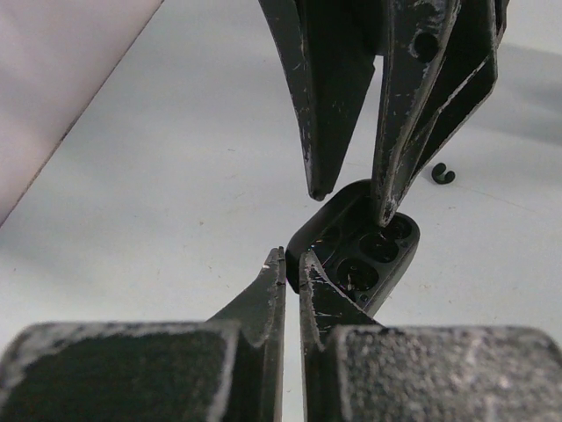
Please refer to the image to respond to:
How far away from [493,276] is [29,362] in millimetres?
440

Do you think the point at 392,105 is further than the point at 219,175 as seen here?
No

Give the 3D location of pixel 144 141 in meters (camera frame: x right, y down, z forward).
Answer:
(-0.185, -0.094, 0.522)

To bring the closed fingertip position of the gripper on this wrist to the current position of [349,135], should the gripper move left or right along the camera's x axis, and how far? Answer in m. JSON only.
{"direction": "right", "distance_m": 0.028}

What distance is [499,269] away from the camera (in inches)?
15.49

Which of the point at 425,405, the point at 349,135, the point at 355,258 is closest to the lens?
the point at 425,405

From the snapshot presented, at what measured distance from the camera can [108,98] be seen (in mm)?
560

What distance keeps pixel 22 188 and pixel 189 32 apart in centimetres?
32.7

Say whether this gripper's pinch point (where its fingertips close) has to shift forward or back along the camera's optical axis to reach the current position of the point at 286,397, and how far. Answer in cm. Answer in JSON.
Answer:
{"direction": "forward", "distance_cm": 22.8}

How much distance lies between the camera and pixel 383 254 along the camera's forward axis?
15.6 cm

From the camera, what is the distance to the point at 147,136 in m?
0.525

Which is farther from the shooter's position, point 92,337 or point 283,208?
point 283,208

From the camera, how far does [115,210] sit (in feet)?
1.598

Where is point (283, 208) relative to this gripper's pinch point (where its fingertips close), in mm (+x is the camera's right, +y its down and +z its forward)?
(-3, -22, 307)

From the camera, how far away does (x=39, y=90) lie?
491mm

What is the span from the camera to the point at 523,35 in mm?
506

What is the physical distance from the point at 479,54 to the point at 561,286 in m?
0.353

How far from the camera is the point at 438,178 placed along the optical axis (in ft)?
1.434

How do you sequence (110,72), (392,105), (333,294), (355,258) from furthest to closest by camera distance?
(110,72) → (355,258) → (392,105) → (333,294)

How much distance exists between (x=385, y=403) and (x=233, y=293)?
40.7 cm

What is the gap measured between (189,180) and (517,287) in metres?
0.399

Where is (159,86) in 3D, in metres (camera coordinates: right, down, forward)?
(-0.176, -0.181, 0.556)

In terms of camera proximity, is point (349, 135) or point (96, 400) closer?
point (96, 400)

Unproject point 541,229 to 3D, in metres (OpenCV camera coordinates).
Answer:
(0.290, 0.020, 0.403)

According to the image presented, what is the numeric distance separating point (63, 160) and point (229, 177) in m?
0.238

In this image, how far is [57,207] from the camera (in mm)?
500

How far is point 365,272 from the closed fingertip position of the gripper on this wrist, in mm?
29
